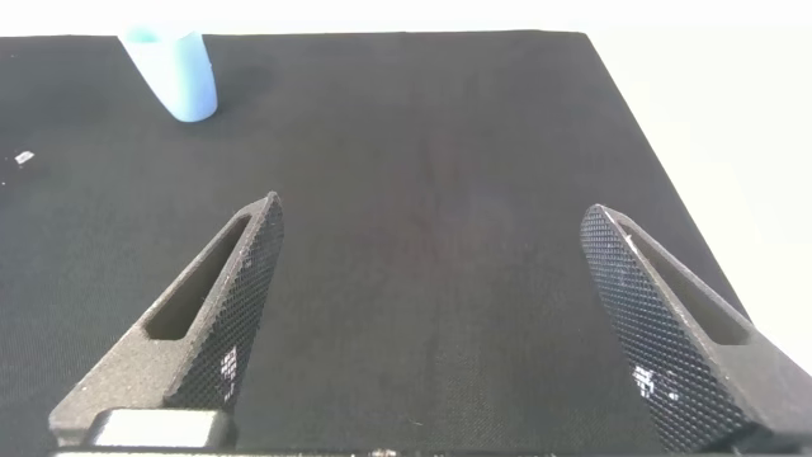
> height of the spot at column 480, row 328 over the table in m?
0.000
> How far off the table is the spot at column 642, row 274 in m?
0.208
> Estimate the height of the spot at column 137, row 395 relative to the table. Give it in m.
0.218
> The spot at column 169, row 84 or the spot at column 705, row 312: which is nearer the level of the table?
spot at column 169, row 84
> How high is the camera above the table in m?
0.286
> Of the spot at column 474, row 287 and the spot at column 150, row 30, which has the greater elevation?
spot at column 150, row 30
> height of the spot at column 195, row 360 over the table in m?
0.215
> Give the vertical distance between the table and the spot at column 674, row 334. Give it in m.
0.209
